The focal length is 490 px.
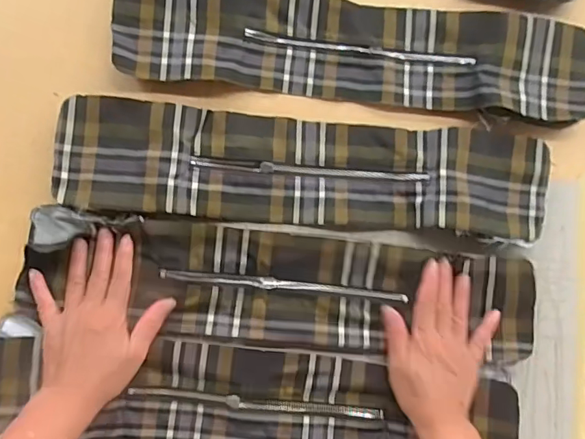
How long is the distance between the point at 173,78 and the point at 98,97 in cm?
7.9

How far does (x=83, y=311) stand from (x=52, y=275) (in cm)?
5.5

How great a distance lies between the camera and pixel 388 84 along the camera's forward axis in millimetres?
547

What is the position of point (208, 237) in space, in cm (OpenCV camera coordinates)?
(-8.7, 1.9, 50.6)

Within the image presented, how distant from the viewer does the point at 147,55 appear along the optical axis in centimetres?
51.6

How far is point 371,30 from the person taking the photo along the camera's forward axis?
0.553 meters

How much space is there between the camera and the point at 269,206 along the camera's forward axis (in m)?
0.530

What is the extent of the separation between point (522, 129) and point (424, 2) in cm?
18.4

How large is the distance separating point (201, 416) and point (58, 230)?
0.795ft

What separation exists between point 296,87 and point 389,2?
147mm

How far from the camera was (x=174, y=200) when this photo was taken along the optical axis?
496 millimetres

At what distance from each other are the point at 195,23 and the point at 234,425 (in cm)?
42.8

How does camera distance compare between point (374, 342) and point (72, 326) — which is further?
point (374, 342)

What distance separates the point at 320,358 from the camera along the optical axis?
510 mm

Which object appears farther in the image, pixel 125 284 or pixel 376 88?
pixel 376 88

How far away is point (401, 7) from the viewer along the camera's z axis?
555 millimetres

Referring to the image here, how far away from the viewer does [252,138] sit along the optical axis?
0.529m

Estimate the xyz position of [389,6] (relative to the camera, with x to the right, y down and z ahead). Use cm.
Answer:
(11.1, -24.4, 55.5)

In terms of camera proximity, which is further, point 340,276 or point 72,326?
point 340,276

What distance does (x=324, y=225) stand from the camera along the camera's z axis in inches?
20.84

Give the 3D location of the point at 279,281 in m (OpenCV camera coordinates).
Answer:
(-0.013, 0.066, 0.515)
